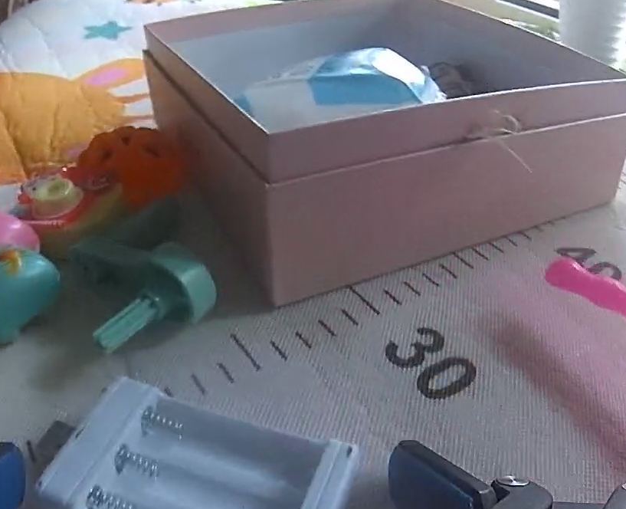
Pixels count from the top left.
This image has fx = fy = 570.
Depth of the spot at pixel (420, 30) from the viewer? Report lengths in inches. Around 14.8 inches.
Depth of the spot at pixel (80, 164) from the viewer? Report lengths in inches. Around 10.2 inches.
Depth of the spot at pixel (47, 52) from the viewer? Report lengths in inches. Around 17.3 inches.
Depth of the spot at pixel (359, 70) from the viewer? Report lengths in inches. Around 10.7 inches.
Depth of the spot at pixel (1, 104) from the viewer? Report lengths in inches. Around 14.7 inches.
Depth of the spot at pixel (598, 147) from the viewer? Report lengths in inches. Around 9.3 inches.
